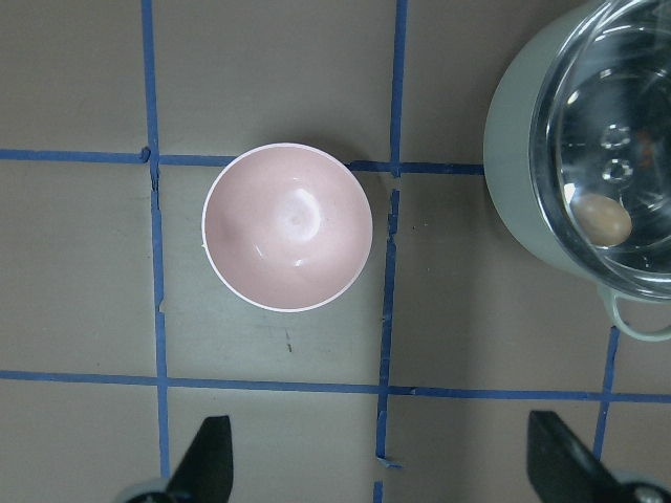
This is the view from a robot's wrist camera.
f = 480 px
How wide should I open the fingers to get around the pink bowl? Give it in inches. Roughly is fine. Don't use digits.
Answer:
Six inches
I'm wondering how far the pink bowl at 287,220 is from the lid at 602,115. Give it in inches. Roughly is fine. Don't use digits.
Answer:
Twelve inches
